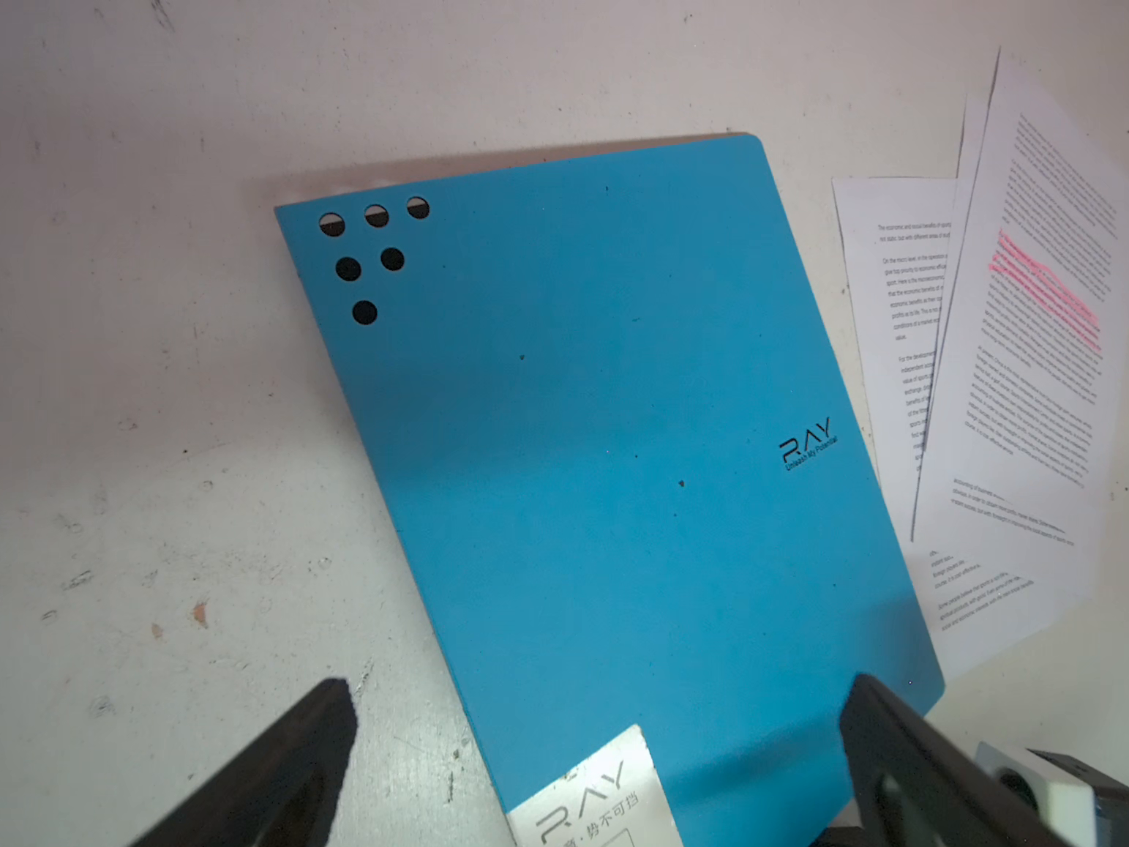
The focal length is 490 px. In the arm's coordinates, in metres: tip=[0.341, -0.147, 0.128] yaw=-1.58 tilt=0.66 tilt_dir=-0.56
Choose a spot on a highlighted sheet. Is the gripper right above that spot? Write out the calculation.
Highlighted sheet: pixel (1024, 364)
Where the gripper would land: (485, 604)
Gap right in the image ~ 0.387 m
Gap up in the image ~ 0.118 m
Image right, in the arm's axes = (cos(yaw), sin(yaw)) = (cos(-1.58), sin(-1.58)) = (-0.009, -1.000)
Image up, in the arm's axes = (-sin(yaw), cos(yaw)) = (1.000, -0.009)
Move = gap right * image right + gap up * image up = 0.387 * (-0.009, -1.000) + 0.118 * (1.000, -0.009) = (0.115, -0.388) m
New position = tip + move = (0.341, -0.147) + (0.115, -0.388) = (0.456, -0.535) m
Distance to move = sqrt(0.115**2 + (-0.388)**2) = 0.405 m
Lined up (within 0.02 m)? 0.405 >= 0.02, so no
